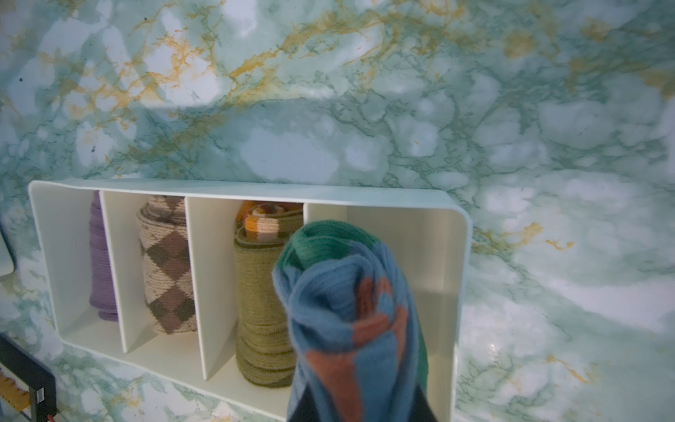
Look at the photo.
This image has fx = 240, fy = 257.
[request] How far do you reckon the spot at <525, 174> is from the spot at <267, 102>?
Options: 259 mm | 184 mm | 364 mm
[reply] 184 mm
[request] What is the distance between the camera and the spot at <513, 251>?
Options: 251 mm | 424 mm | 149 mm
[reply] 149 mm
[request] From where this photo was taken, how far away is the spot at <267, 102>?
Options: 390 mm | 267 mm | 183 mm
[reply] 183 mm
